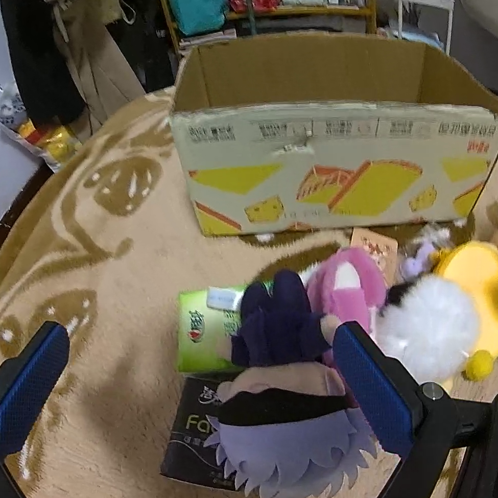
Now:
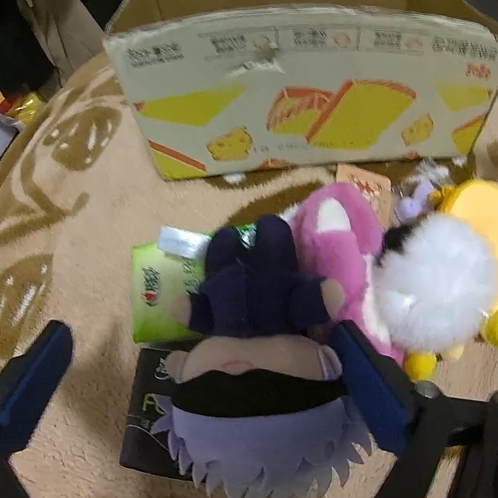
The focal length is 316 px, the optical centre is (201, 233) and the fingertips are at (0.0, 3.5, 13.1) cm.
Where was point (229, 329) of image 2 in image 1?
[258, 361]
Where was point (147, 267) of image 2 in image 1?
[193, 310]
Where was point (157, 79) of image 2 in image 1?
[210, 153]
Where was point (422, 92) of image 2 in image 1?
[428, 168]
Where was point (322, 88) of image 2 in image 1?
[345, 167]
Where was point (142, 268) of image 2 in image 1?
[188, 311]
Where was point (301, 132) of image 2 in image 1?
[324, 202]
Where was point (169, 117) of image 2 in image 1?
[216, 184]
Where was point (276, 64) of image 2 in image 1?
[309, 148]
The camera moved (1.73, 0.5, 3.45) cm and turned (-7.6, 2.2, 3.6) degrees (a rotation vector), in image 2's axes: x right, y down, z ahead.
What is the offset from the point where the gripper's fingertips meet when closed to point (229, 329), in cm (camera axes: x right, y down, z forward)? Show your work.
Same point in image 1: (258, 361)
Lens distortion: too large to triangulate
Estimated depth ≈ 11.0 cm
Right of the camera ≈ 1.0 cm
Down from the camera ≈ 3.5 cm
From the fingertips = (right, down, depth) - fingertips = (1.0, 3.5, 11.0) - (0.0, 3.5, 13.1) = (1.0, 0.0, -2.1) cm
Between the fingers? yes
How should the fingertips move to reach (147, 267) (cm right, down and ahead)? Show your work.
Same point in image 1: (193, 310)
Lens distortion: small
With the camera's turn undone = (193, 310) rotated by (7.6, -2.2, -3.6) degrees = (185, 268)
Shift in x = 185 - 147 = 38 px
Pixels from centre = 185 - 201 = -16 px
Depth = (focal length × move right - pixels from centre × move ahead) / shift = (316 × 1.73 - (-16) × 3.45) / 38 = (546.68 - (-55.2)) / 38 = 601.88 / 38 = 15.8 cm
Right of the camera = (x - centre x) × depth / focal length = (147 - 201) × 15.8 / 316 = -2.7 cm
Down from the camera = (y - centre y) × depth / focal length = (267 - 233) × 15.8 / 316 = 1.7 cm
From the fingertips = (right, down, depth) - fingertips = (-2.7, 1.7, 15.8) - (0.0, 3.5, 13.1) = (-2.7, -1.8, 2.7) cm
Between the fingers? no
